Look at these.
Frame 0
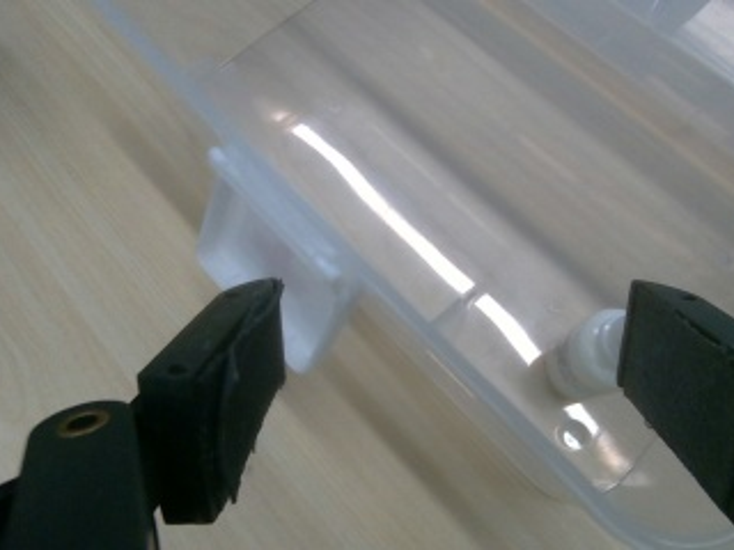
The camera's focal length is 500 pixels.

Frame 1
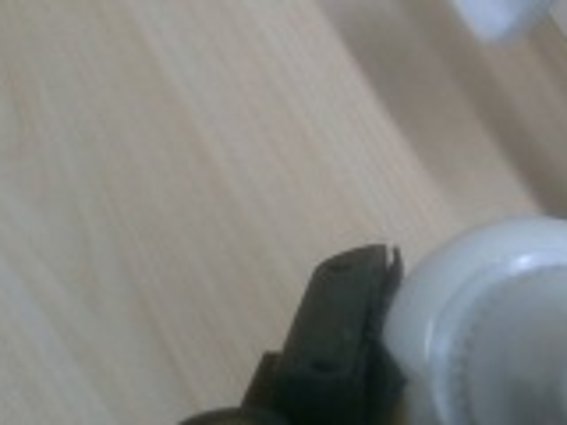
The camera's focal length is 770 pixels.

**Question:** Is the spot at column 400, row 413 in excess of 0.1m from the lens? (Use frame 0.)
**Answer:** yes

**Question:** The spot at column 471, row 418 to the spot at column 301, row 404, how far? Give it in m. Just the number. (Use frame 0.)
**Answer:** 0.08

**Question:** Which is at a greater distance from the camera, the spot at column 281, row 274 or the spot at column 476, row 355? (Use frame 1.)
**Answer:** spot at column 281, row 274

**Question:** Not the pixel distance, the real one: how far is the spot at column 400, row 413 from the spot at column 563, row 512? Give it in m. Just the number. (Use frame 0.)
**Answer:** 0.08

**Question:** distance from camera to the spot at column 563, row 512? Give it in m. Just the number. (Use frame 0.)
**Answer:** 0.21

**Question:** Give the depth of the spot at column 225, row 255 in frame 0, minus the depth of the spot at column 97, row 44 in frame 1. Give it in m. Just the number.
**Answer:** -0.03

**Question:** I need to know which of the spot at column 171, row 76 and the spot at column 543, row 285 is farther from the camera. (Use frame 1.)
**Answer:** spot at column 171, row 76

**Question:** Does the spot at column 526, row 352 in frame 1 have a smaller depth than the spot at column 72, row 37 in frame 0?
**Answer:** yes

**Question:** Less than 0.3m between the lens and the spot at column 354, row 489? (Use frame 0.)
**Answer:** yes

